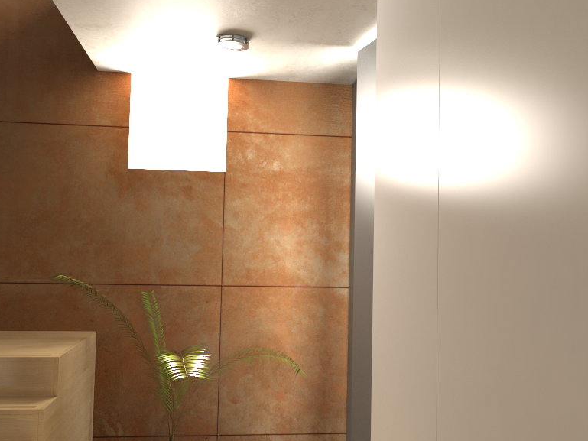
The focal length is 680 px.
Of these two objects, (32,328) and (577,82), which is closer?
(577,82)

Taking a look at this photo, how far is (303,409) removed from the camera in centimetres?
427

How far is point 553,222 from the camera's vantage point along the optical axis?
4.19ft

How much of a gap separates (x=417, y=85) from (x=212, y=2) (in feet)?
4.05

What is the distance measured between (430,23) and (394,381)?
121cm

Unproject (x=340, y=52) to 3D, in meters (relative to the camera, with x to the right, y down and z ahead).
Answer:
(0.26, -0.92, 3.69)

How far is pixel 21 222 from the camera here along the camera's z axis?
412 cm

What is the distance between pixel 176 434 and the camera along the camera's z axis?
4.18 metres

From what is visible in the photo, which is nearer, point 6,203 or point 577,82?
point 577,82

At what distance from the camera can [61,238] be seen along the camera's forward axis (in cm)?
414

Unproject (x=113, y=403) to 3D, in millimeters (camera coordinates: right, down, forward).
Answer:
(-1090, 1109, 4139)

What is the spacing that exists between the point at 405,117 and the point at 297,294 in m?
2.18

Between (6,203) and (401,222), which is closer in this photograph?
(401,222)

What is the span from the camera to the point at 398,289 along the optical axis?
92.3 inches

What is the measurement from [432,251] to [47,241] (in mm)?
2865

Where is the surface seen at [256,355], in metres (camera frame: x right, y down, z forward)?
(-0.23, 0.84, 4.25)

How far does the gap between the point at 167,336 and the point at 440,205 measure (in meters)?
2.67

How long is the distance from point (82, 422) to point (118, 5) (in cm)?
223

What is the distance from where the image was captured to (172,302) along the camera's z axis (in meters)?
4.21

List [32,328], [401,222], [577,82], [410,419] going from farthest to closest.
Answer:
[32,328]
[401,222]
[410,419]
[577,82]

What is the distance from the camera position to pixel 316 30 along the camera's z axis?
3.34m

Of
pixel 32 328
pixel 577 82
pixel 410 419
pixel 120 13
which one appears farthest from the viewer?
pixel 32 328

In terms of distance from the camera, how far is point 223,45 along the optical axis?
3.50 meters
